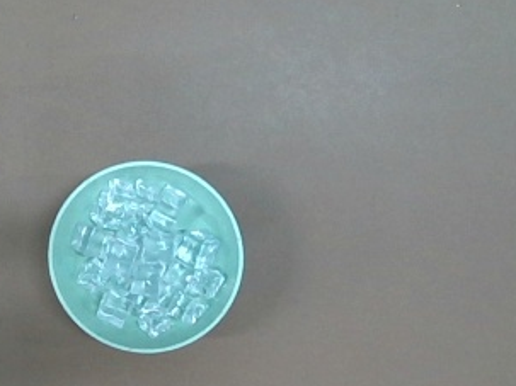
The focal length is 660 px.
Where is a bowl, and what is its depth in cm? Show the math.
Location: (205, 211)
Endpoints: (77, 188), (214, 325)
Span in the image = √((214 − 77)² + (325 − 188)²) = 194 px
True span ≈ 13.4 cm
Distance = focal length × true span ÷ span in the image = 660 × 13.4 ÷ 194 = 45.6 cm
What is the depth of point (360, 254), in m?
0.505
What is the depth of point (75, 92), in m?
0.484
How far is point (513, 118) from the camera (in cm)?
48.5
